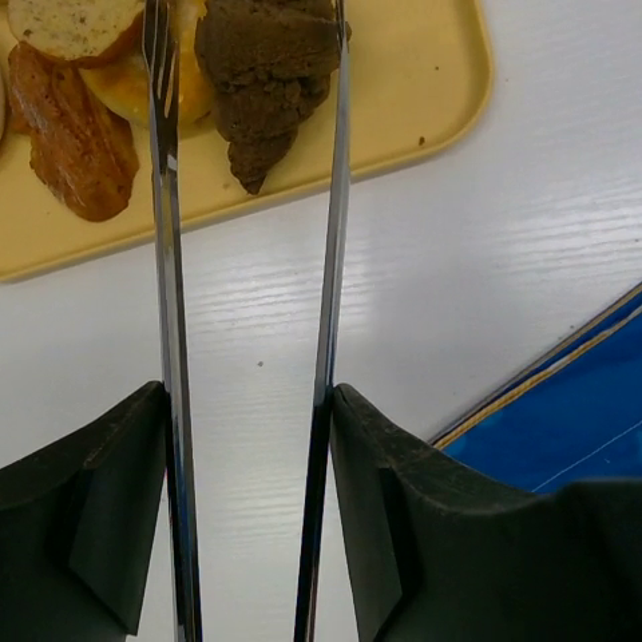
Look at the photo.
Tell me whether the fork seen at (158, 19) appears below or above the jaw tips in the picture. Above
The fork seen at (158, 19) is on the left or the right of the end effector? Left
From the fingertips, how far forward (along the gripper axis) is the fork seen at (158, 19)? 162 millimeters
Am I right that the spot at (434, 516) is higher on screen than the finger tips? No
